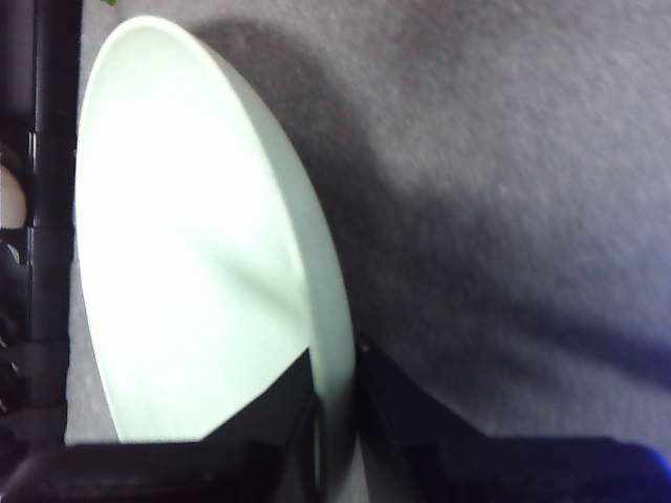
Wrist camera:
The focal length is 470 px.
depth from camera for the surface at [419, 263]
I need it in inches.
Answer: approximately 5.8 in
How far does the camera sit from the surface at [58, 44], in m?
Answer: approximately 0.253 m
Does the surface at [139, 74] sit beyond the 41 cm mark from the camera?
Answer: nope
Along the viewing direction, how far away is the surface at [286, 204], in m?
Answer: approximately 0.098 m
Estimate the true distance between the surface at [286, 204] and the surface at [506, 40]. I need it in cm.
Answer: approximately 7.8 cm
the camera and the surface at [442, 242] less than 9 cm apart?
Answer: nope
